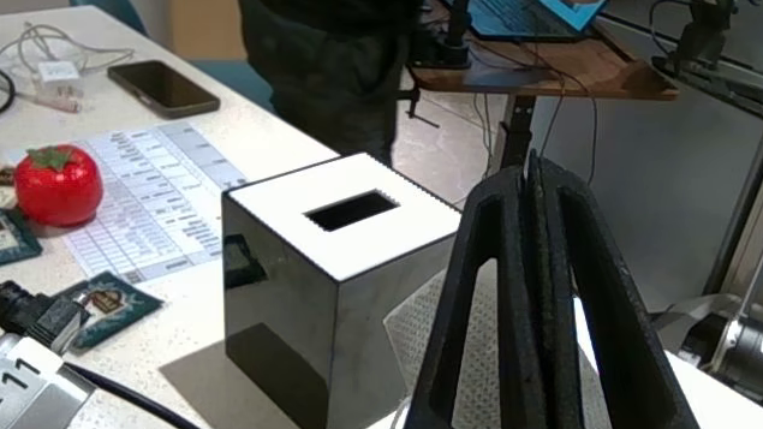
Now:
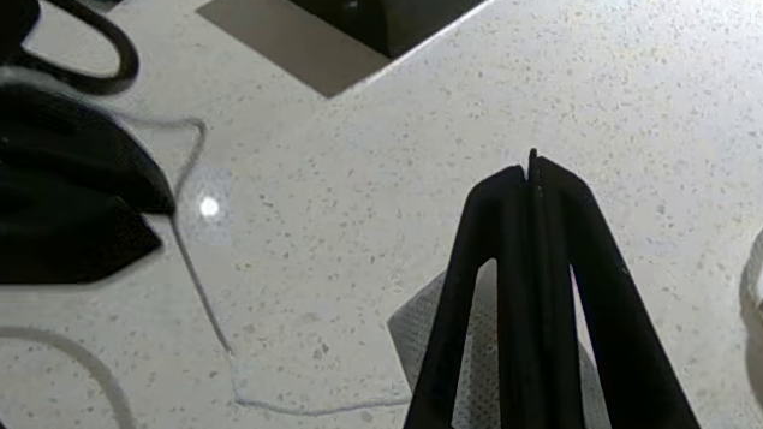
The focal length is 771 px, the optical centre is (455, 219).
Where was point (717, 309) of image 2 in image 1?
out of view
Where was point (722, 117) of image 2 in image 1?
out of view
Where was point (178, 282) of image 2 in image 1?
out of view
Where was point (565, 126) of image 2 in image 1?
out of view
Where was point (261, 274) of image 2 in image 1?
out of view
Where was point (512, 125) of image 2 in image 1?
out of view
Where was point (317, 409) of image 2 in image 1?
out of view
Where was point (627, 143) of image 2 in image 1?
out of view
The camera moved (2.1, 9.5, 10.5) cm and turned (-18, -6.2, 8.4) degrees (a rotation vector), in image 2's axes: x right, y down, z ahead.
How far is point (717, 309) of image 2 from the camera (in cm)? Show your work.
Match in image 1: out of view, so can't triangulate
Depth ~ 36.4 cm
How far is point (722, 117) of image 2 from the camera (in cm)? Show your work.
Match in image 1: out of view, so can't triangulate
Depth ~ 44.8 cm
